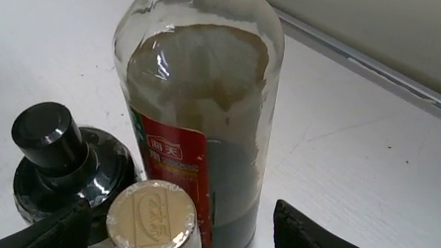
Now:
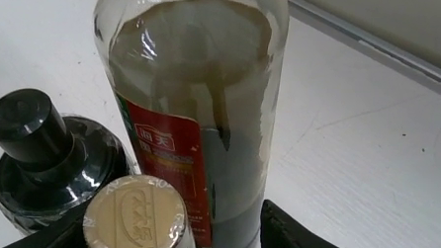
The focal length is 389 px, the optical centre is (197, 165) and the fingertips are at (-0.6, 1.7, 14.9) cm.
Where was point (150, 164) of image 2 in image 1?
[158, 171]
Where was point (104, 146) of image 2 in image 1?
[115, 155]
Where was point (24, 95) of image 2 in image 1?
[45, 108]
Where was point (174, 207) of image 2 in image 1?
[185, 208]
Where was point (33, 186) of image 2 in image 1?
[49, 190]
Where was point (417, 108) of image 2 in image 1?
[402, 122]
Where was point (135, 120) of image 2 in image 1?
[148, 131]
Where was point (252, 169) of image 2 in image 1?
[249, 178]
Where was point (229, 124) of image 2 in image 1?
[230, 138]
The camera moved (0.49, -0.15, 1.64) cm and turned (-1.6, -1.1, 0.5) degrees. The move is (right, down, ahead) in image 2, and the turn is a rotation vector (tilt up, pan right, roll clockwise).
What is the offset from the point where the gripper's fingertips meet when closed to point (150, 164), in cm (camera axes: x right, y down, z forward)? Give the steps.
In image 1: (158, 171)
Lens distortion: small
With the camera's turn undone = (158, 171) rotated by (1.6, 1.1, -0.5) degrees = (166, 160)
Parallax in x = 166 - 150 = 16 px
Pixels from centre = 166 - 197 = -31 px
Depth = (focal length * move right - pixels from centre * move ahead) / parallax = (389 * 0.49 - (-31) * 1.64) / 16 = (190.61 - (-50.84)) / 16 = 241.45 / 16 = 15.1 cm
Right of the camera = (x - centre x) * depth / focal length = (150 - 197) * 15.1 / 389 = -1.8 cm
Down from the camera = (y - centre y) * depth / focal length = (164 - 165) * 15.1 / 389 = 0.0 cm
Offset = (right, down, depth) - fingertips = (-1.8, 0.0, 15.1) - (-0.6, 1.7, 14.9) = (-1.2, -1.7, 0.2) cm
Between the fingers? maybe
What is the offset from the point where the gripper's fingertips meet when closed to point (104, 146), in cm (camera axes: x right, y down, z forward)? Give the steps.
In image 1: (115, 155)
Lens distortion: small
With the camera's turn undone = (115, 155) rotated by (1.6, 1.1, -0.5) degrees = (123, 145)
Parallax in x = 123 - 104 = 19 px
Pixels from centre = 123 - 197 = -74 px
Depth = (focal length * move right - pixels from centre * move ahead) / parallax = (389 * 0.49 - (-74) * 1.64) / 19 = (190.61 - (-121.36)) / 19 = 311.97 / 19 = 16.4 cm
Right of the camera = (x - centre x) * depth / focal length = (104 - 197) * 16.4 / 389 = -3.9 cm
Down from the camera = (y - centre y) * depth / focal length = (146 - 165) * 16.4 / 389 = -0.8 cm
Offset = (right, down, depth) - fingertips = (-3.9, -0.8, 16.4) - (-0.6, 1.7, 14.9) = (-3.3, -2.5, 1.5) cm
Between the fingers? no
